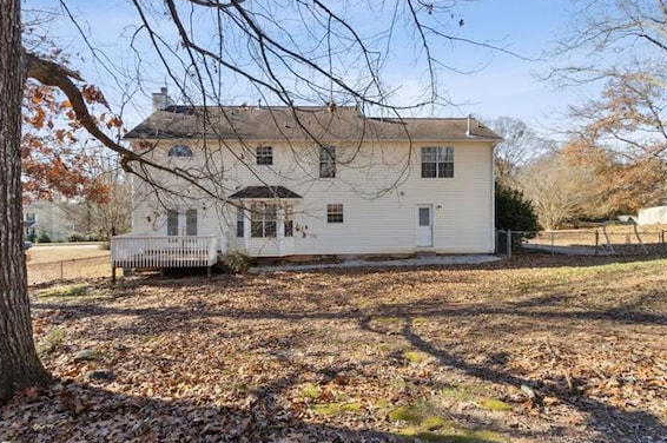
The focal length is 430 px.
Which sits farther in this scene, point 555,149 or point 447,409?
point 555,149

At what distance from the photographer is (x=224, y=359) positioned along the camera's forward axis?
4.78m

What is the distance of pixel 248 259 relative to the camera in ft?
50.3

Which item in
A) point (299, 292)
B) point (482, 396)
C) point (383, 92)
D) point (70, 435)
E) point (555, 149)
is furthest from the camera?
point (555, 149)

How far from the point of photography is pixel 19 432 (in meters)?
3.00

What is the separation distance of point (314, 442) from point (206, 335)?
3.40 m

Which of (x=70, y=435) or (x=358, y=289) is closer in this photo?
(x=70, y=435)

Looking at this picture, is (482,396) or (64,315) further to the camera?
(64,315)

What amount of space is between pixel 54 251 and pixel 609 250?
3250 centimetres

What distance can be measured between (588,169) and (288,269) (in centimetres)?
1858

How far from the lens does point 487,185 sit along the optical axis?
56.5ft

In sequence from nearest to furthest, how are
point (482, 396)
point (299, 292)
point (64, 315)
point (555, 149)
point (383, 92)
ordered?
1. point (482, 396)
2. point (383, 92)
3. point (64, 315)
4. point (299, 292)
5. point (555, 149)

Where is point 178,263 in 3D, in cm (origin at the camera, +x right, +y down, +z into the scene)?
(-493, 133, 1341)

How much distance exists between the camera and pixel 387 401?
366 centimetres

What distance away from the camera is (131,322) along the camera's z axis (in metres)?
6.87

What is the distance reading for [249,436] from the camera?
3.03 m

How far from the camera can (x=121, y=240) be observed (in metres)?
13.1

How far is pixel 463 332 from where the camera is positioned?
5.67 m

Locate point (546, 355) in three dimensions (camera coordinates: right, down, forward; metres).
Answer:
(2.28, 1.44, 4.65)

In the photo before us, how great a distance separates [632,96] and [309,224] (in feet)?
56.5

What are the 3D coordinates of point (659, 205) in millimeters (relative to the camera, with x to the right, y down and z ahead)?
(24493, -1210, 32604)

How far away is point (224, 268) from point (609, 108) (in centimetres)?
2003

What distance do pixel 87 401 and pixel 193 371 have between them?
3.34ft
